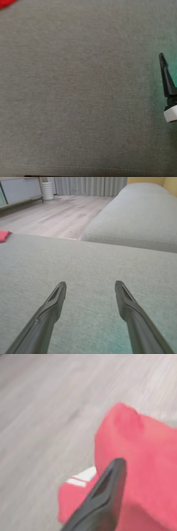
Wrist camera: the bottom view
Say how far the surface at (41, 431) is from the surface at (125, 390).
Estimated: 37.8 centimetres.
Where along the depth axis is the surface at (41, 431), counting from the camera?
Looks like 104.8 centimetres.
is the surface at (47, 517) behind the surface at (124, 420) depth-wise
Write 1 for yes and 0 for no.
1
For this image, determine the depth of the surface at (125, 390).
That's 105.7 centimetres.
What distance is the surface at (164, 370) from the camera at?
Around 106.9 centimetres.
